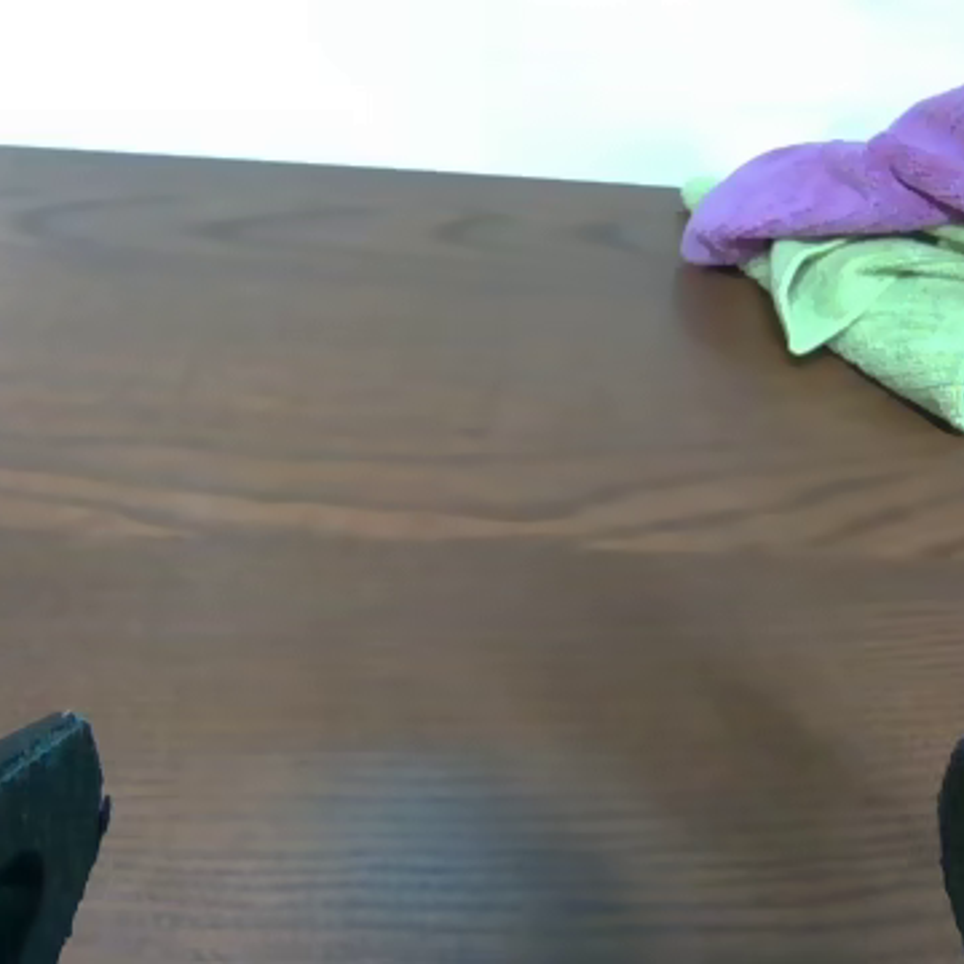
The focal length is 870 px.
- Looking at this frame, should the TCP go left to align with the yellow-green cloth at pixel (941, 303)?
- no
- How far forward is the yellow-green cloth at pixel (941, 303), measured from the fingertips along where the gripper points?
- 329 mm
